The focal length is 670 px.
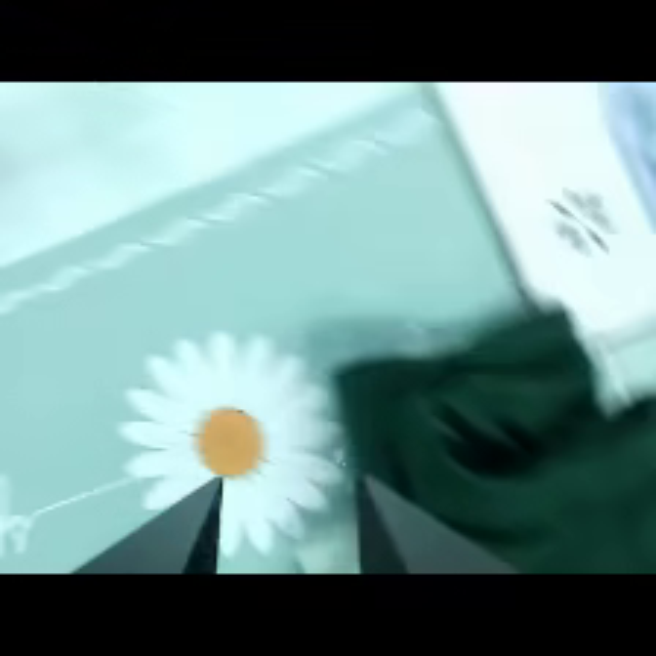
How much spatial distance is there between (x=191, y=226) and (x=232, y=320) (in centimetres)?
5.8

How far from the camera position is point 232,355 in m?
0.379

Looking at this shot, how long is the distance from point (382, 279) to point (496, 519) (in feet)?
0.473

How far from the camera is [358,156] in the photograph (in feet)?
1.243

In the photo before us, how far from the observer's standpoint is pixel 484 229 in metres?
0.379

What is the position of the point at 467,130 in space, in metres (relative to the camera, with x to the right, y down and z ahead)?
(0.103, -0.133, 0.382)

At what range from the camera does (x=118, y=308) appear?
38.1 cm

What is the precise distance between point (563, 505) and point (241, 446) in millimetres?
176

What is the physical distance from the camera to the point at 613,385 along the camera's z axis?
38.0cm

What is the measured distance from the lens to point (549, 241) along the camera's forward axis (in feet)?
1.247

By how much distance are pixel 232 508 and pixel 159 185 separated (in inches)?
7.36

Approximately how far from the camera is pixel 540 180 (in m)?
0.383

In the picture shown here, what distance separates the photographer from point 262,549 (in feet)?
1.245

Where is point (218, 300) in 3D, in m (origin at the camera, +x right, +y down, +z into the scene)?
(-0.038, -0.036, 0.379)

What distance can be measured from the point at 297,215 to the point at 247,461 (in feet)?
0.465

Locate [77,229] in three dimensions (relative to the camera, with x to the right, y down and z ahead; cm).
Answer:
(-11.8, -7.7, 38.1)

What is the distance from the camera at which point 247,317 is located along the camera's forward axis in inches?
14.90

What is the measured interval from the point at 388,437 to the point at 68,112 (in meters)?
0.254
